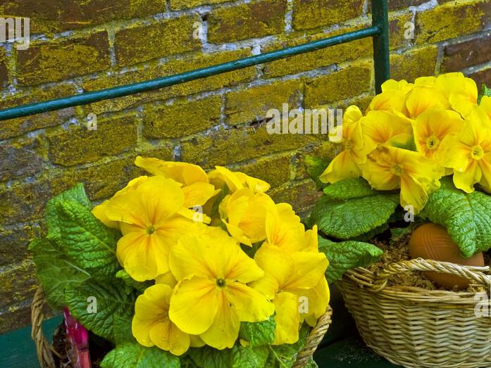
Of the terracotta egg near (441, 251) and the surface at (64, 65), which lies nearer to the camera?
the terracotta egg near (441, 251)
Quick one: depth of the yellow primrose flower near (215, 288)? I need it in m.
about 0.902 m
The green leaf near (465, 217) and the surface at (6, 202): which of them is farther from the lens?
the surface at (6, 202)
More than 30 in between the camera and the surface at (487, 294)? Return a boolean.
true
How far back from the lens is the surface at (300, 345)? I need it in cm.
about 95.2 cm
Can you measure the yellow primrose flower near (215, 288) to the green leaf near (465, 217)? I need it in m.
about 0.228 m
